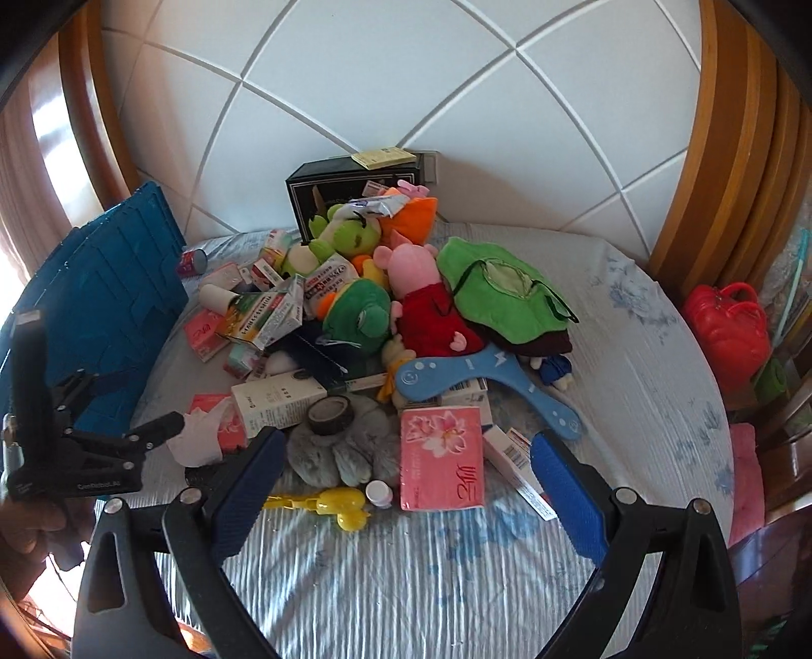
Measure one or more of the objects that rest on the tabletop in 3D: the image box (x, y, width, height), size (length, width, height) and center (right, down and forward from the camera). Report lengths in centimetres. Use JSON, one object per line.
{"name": "gray plush toy", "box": [287, 394, 113, 95], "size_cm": [12.8, 10.3, 7.0], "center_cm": [-7.1, 13.9, 34.9]}

